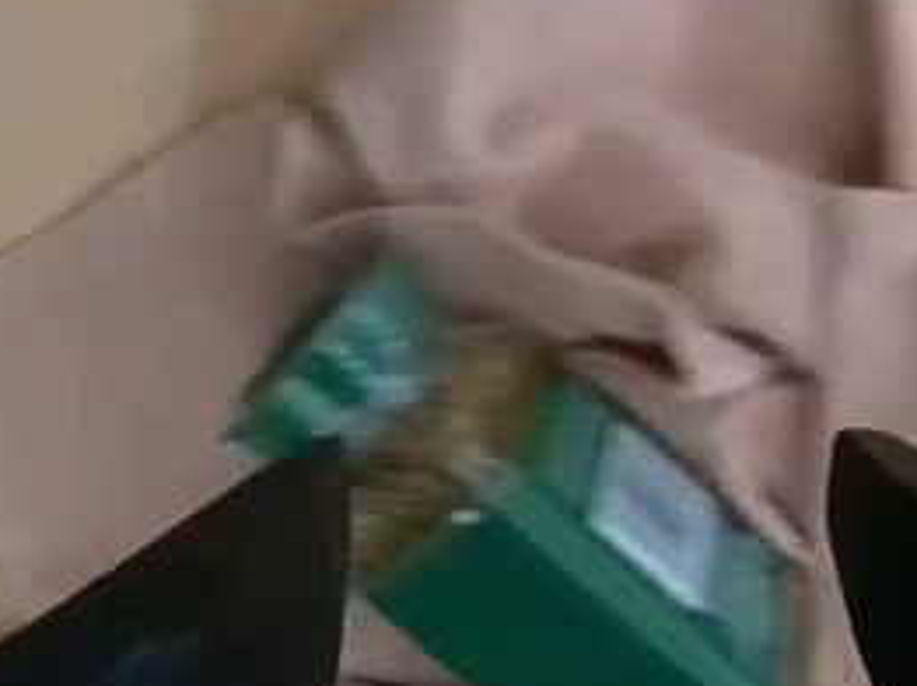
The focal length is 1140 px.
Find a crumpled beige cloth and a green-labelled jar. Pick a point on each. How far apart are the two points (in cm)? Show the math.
Crumpled beige cloth: at (901, 306), depth ~ 18.4 cm
Green-labelled jar: at (533, 533), depth ~ 18.0 cm
Offset in the image plane ~ 7.0 cm
Depth offset = 18.4 - 18.0 = 0.4 cm
Straight-line distance = sqrt(offset in the image plane**2 + depth offset**2) = sqrt(7.0**2 + 0.4**2) = 7.0 cm
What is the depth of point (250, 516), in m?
0.09
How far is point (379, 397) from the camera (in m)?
0.18
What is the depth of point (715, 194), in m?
0.19
